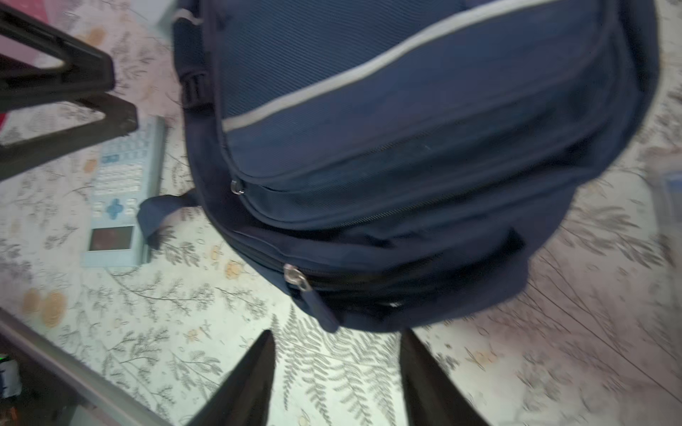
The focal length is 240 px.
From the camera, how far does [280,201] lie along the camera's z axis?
14.3cm

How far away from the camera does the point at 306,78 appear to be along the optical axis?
0.132m

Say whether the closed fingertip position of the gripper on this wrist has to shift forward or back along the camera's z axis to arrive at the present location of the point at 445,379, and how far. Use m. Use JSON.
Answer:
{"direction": "back", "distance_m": 0.027}

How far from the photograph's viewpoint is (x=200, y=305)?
0.779 feet

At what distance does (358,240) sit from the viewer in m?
0.140

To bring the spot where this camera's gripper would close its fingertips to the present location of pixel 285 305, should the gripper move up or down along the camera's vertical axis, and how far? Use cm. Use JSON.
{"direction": "down", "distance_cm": 3.4}

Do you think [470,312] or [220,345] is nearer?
[470,312]

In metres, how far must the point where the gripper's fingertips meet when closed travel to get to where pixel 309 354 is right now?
0.133

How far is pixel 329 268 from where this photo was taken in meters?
0.138

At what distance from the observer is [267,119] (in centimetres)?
13.6

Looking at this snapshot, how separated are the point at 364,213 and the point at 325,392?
0.156 m

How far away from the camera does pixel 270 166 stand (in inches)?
5.25

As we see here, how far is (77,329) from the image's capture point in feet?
0.869

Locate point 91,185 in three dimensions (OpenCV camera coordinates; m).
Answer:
(-0.310, -0.026, 0.302)

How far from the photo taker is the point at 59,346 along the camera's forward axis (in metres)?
0.265

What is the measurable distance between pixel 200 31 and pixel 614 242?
334 mm

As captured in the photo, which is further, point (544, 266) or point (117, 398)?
point (117, 398)

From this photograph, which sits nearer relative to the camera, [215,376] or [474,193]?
[474,193]

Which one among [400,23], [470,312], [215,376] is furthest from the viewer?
[215,376]

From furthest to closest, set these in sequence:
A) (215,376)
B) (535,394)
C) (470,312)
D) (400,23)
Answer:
1. (215,376)
2. (535,394)
3. (470,312)
4. (400,23)

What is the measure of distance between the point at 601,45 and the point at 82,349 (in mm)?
471

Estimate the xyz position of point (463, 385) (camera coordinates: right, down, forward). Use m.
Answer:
(0.095, 0.125, 0.178)

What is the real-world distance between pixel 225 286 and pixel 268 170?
155mm

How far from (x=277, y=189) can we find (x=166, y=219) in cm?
20.2

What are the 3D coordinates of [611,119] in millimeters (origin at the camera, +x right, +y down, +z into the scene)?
(130, -39, 113)

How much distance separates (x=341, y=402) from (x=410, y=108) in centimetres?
21.0

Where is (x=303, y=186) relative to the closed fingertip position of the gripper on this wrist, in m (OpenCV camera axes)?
(-0.018, -0.061, 0.042)
